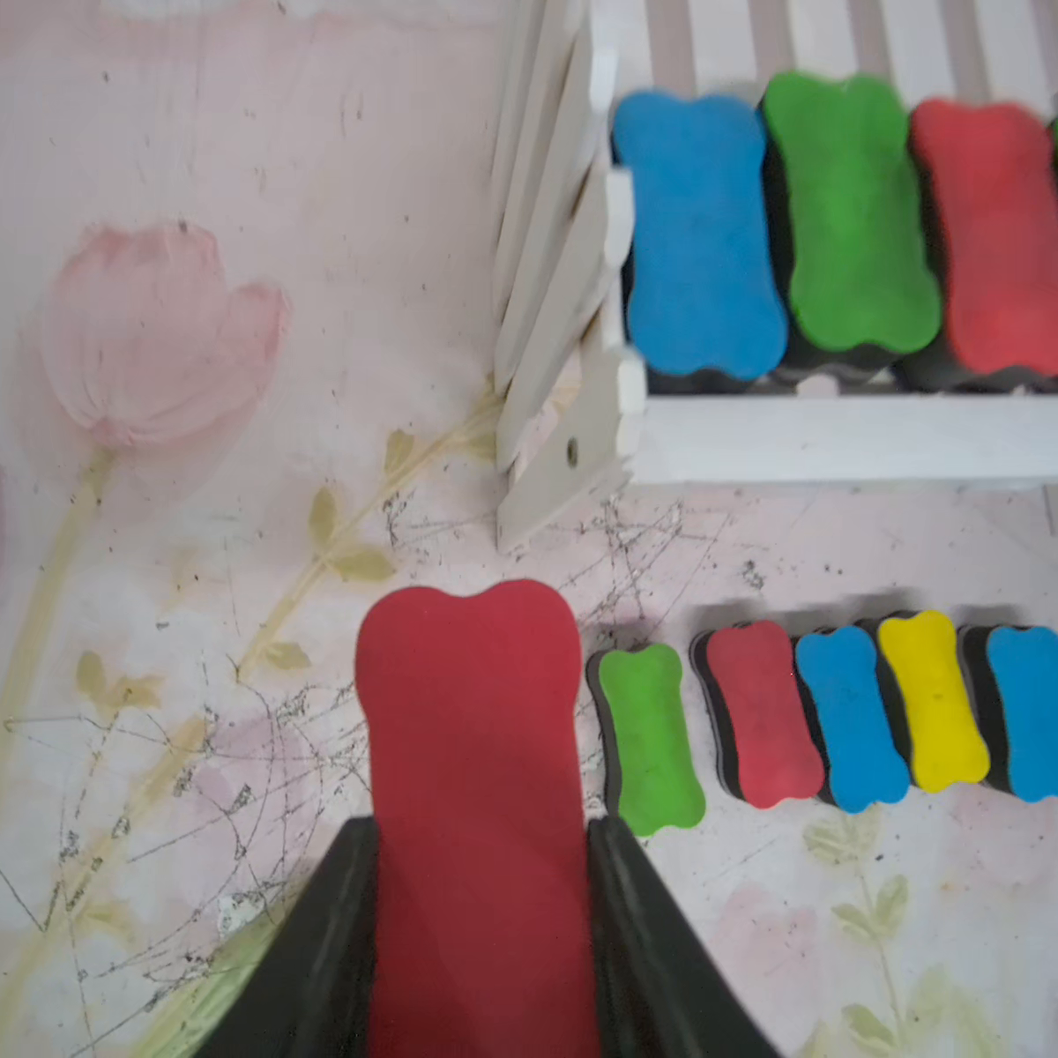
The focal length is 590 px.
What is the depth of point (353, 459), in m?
0.277
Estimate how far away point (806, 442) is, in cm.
14.2
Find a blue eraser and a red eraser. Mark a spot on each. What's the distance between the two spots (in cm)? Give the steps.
Blue eraser: at (831, 655), depth ≈ 26.4 cm
Red eraser: at (467, 670), depth ≈ 9.2 cm
Offset in the image plane ≈ 16.1 cm
Depth offset = 26.4 − 9.2 = 17.2 cm
Distance = √(offset in the image plane² + depth offset²) = √(16.1² + 17.2²) = 23.6 cm
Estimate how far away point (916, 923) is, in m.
0.265
